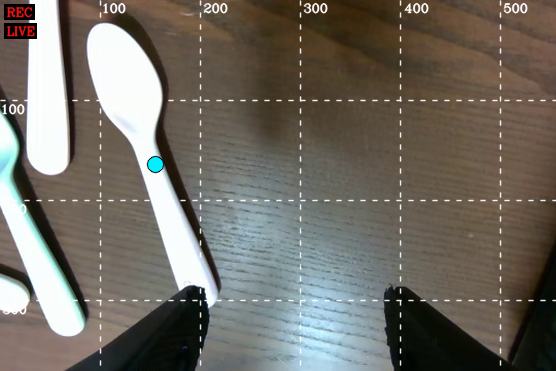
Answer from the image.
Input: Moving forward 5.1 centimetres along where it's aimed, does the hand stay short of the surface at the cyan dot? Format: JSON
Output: {"estimate": true}
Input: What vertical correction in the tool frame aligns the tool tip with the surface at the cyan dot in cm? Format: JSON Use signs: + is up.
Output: {"up_cm": 0.4}
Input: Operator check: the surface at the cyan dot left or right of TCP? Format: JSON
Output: {"estimate": "left"}
